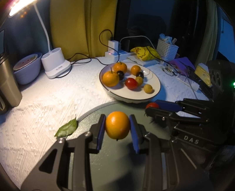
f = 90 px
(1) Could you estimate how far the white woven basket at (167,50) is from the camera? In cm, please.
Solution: It's 38.1 centimeters away.
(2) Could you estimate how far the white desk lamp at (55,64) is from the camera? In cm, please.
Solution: It's 27.2 centimeters away.
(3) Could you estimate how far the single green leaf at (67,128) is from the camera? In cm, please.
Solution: It's 15.0 centimeters away.
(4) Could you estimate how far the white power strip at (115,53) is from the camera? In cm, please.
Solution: It's 37.1 centimeters away.
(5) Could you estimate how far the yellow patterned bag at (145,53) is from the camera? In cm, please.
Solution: It's 34.5 centimeters away.
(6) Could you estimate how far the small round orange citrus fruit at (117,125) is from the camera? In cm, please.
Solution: It's 9.9 centimeters away.
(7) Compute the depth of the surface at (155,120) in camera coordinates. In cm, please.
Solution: Somewhere near 18.6 centimeters.
